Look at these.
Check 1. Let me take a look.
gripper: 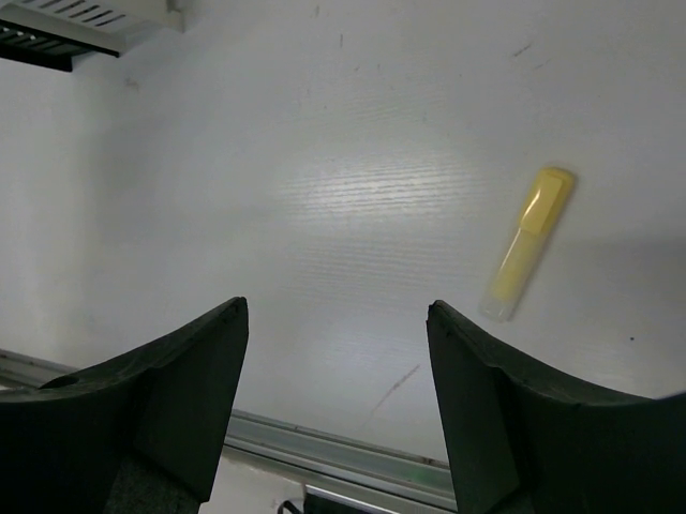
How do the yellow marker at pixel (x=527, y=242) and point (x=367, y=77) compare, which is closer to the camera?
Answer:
yellow marker at pixel (x=527, y=242)
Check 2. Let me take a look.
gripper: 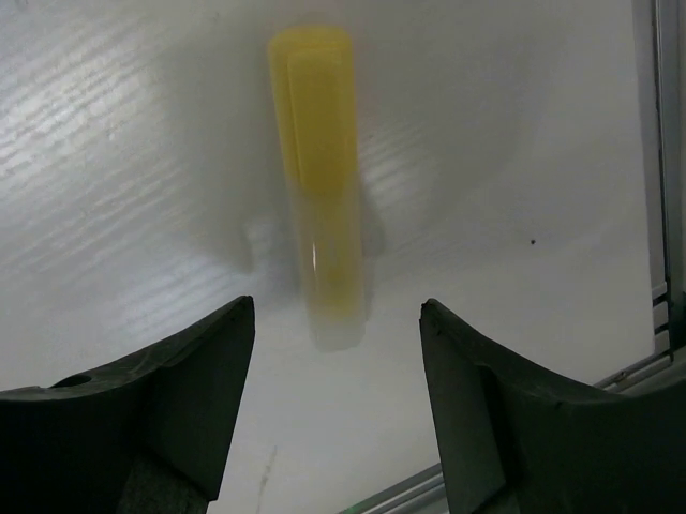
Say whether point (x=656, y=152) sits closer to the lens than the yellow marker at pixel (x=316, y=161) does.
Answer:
No.
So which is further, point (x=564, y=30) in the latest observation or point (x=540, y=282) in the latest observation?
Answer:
point (x=540, y=282) in the latest observation
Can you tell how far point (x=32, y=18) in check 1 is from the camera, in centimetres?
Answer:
40.1
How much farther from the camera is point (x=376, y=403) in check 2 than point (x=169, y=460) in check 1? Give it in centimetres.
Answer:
12.7
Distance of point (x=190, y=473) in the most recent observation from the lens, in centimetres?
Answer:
9.4
